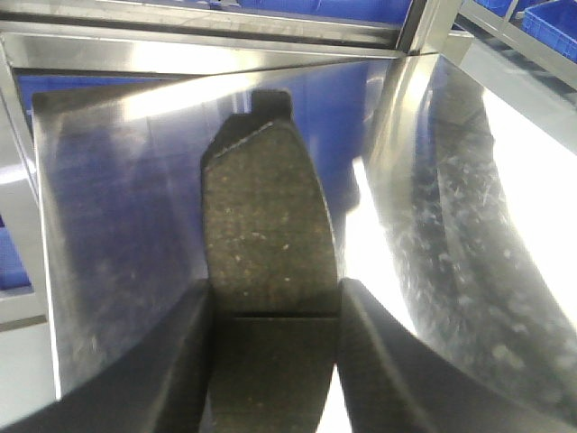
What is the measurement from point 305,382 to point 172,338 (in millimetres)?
47

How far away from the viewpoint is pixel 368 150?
1.703 ft

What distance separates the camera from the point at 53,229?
0.38m

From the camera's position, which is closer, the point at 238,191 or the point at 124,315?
the point at 238,191

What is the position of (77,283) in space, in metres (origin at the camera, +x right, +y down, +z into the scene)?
(-0.152, 0.066, 0.341)

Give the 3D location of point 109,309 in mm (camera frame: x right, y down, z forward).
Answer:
(-123, 83, 328)

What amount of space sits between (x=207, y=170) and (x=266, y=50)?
53.3cm

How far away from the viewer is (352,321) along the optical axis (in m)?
0.10

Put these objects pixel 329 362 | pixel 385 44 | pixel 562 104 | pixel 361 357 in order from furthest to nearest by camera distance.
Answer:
pixel 562 104
pixel 385 44
pixel 329 362
pixel 361 357

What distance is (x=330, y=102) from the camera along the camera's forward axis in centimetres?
58.9

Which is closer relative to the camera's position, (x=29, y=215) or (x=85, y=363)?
(x=85, y=363)

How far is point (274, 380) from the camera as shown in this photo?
0.12 metres

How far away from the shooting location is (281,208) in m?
0.11

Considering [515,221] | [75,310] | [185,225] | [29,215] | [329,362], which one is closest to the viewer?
[329,362]

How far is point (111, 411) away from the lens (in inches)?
2.45

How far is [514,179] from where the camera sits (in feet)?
1.68

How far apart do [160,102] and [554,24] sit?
232.2 cm

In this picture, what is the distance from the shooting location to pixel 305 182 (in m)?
0.11

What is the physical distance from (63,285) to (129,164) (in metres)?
0.14

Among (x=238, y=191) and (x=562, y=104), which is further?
(x=562, y=104)

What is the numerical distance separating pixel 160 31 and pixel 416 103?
0.35 metres

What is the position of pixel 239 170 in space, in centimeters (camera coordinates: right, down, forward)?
(-1.0, -0.7, 11.0)

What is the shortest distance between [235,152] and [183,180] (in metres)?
0.34
